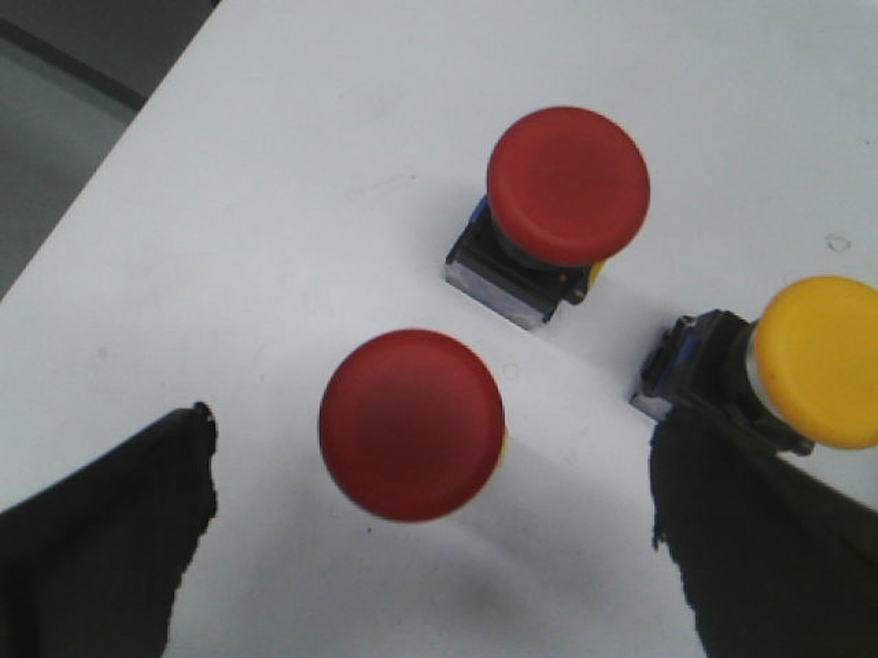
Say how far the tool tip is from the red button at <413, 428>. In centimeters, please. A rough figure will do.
2 cm
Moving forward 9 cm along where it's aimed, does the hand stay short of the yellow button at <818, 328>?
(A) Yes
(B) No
(B)
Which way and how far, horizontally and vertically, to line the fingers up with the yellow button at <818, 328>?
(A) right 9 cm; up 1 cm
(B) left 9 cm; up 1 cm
(A)
